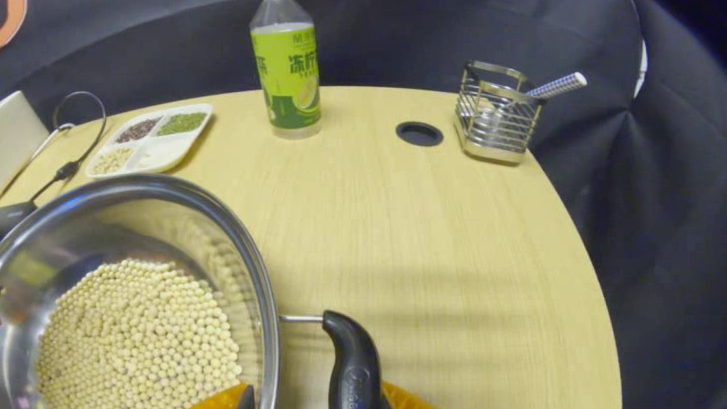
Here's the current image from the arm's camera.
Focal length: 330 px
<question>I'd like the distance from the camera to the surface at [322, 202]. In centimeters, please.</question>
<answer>28.7</answer>
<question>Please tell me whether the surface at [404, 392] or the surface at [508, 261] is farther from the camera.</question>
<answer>surface at [508, 261]</answer>
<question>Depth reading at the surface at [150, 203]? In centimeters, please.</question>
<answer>18.1</answer>
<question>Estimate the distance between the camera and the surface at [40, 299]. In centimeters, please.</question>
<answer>15.3</answer>
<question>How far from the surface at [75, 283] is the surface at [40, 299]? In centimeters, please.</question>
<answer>4.1</answer>
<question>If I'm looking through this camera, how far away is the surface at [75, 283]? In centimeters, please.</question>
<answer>18.0</answer>
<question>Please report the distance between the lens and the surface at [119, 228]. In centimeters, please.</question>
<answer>19.1</answer>
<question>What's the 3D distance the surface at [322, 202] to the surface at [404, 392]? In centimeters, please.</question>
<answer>20.4</answer>
